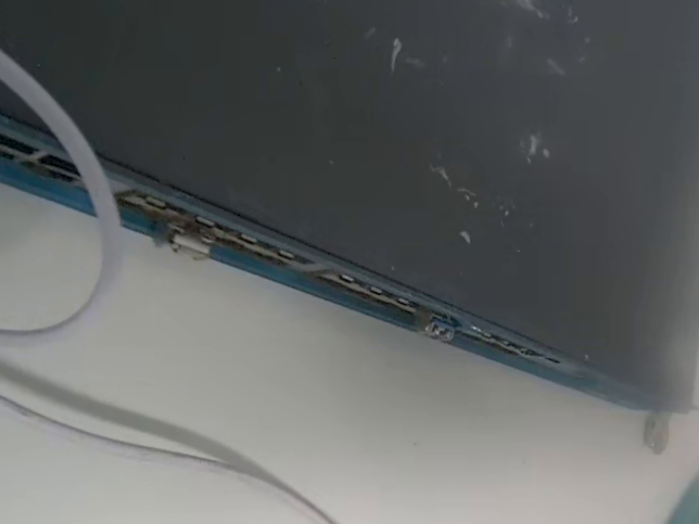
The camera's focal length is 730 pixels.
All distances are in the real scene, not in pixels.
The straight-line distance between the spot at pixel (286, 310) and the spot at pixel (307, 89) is 0.079 meters.
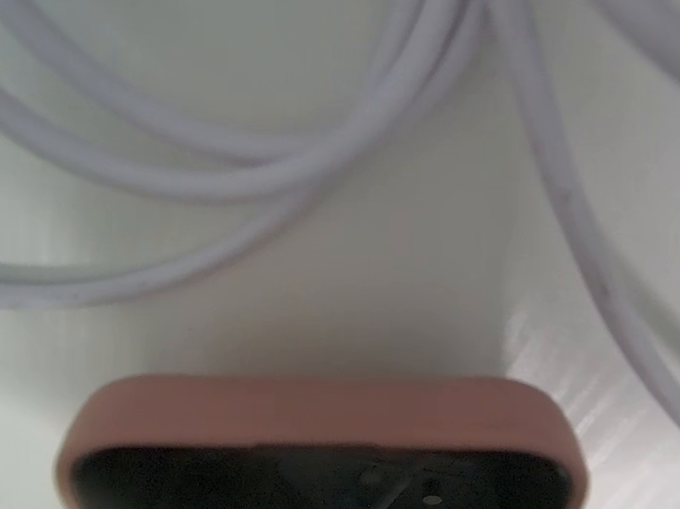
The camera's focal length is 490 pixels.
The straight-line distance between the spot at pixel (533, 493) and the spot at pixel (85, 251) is 0.078 meters.
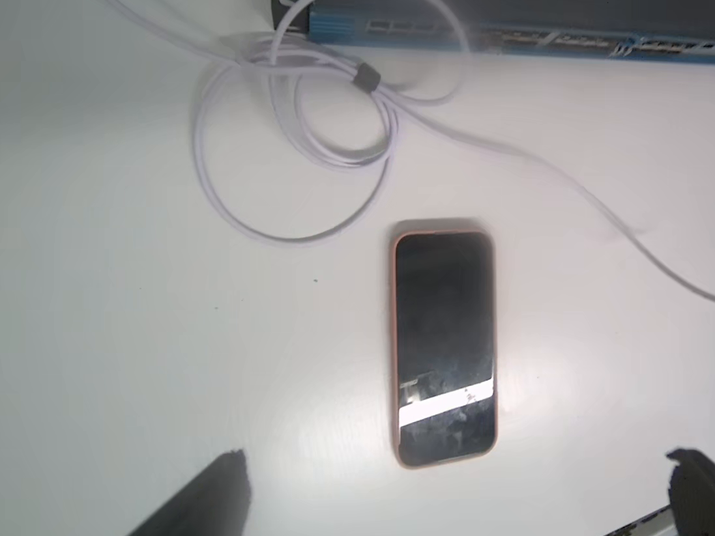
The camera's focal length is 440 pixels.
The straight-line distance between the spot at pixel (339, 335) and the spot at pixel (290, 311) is 0.034 meters.
